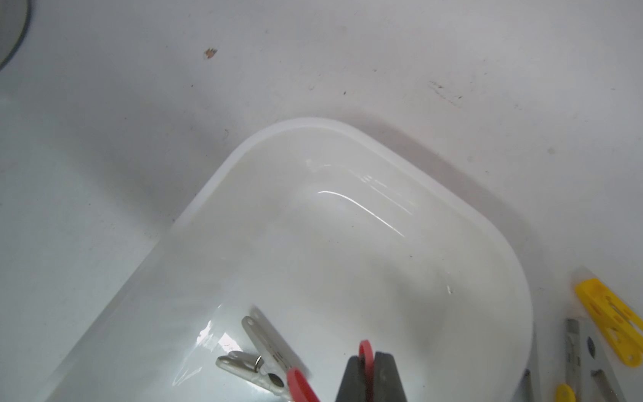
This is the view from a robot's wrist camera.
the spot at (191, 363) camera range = 0.174 m
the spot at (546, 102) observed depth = 0.197 m
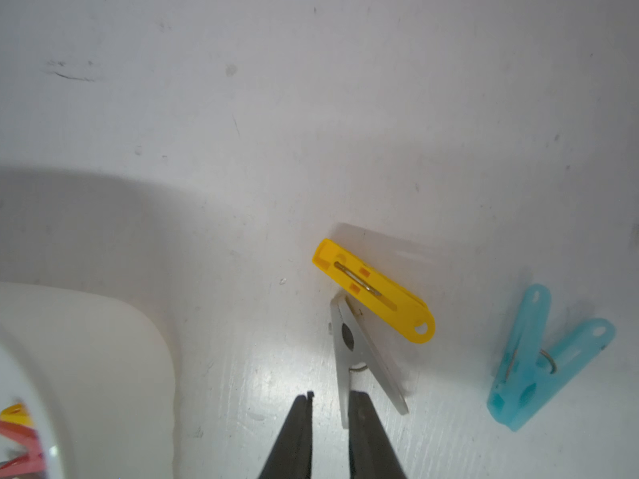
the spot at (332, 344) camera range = 0.131 m
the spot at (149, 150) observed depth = 0.136 m
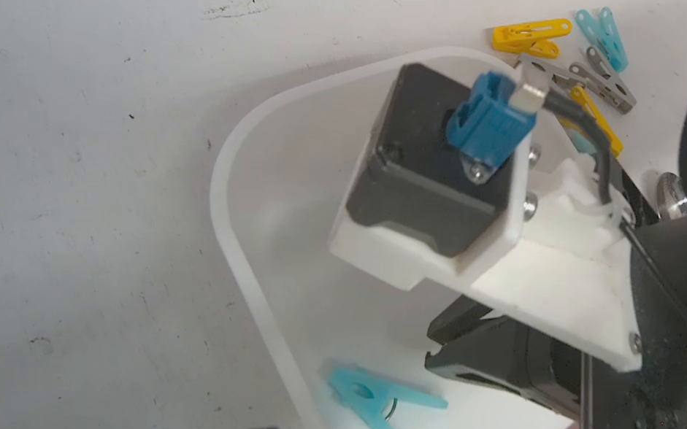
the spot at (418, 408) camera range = 0.255 m
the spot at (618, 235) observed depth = 0.132 m
